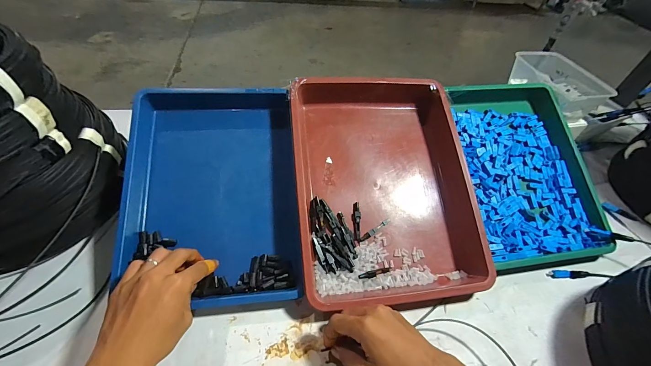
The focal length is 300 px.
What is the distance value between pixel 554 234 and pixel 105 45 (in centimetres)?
291.2

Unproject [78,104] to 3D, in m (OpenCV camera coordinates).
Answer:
(-0.367, -0.116, 0.443)

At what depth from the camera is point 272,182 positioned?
46.6cm

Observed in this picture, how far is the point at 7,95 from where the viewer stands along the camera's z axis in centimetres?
32.0

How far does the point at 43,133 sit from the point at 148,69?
2.14m

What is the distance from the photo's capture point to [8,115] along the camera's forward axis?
0.33 meters

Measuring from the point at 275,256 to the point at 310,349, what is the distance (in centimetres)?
12.6

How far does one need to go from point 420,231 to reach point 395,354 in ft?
0.70

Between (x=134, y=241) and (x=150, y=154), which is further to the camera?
(x=150, y=154)

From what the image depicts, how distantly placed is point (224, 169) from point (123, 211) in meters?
0.14

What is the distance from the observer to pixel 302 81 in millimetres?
477

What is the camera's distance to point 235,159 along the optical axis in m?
0.46

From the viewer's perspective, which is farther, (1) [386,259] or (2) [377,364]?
(1) [386,259]

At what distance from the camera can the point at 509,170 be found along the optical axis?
51.8 centimetres

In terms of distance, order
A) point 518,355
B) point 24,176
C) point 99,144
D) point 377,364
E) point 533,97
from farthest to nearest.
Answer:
1. point 533,97
2. point 99,144
3. point 518,355
4. point 24,176
5. point 377,364

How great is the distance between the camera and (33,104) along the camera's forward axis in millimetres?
346

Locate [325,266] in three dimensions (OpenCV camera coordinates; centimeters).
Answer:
(0.0, 11.8, 42.3)

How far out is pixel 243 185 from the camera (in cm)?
45.8

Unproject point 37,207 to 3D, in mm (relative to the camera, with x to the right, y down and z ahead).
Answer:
(-368, 31, 382)

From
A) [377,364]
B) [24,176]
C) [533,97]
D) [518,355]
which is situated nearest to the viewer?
[377,364]

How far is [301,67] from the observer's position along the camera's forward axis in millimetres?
2412

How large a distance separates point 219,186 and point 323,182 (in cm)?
15.9

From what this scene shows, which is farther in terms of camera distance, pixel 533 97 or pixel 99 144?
pixel 533 97
